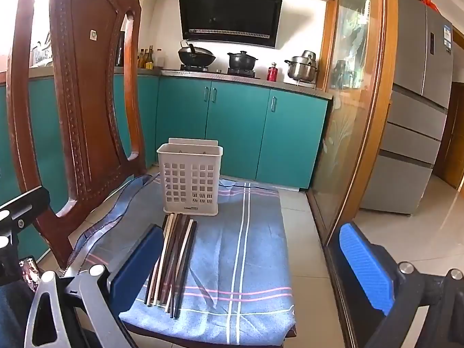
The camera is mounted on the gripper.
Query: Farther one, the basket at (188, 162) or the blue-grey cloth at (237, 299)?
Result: the basket
